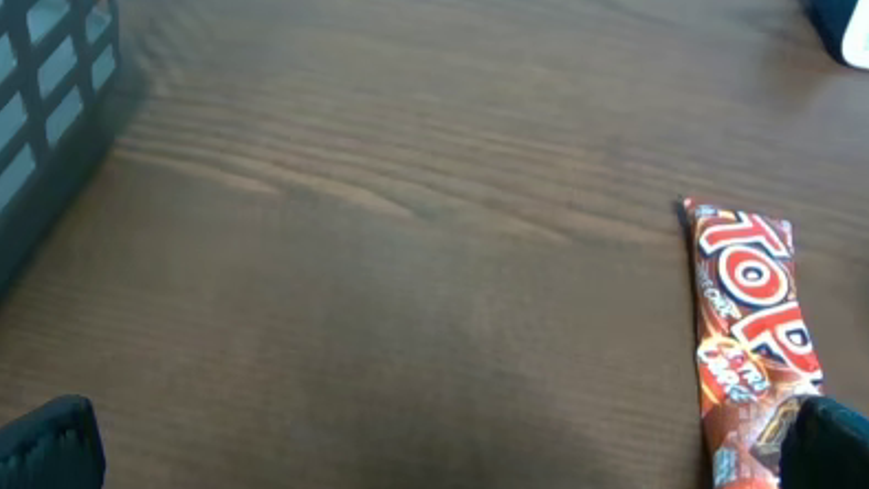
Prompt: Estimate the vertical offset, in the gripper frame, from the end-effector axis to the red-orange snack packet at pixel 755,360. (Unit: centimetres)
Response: You'd move 10.6 centimetres down.

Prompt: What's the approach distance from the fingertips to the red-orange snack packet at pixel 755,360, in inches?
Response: Estimated 5.6 inches.

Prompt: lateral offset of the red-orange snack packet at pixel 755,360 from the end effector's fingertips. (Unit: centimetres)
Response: Estimate: 12.1 centimetres right.

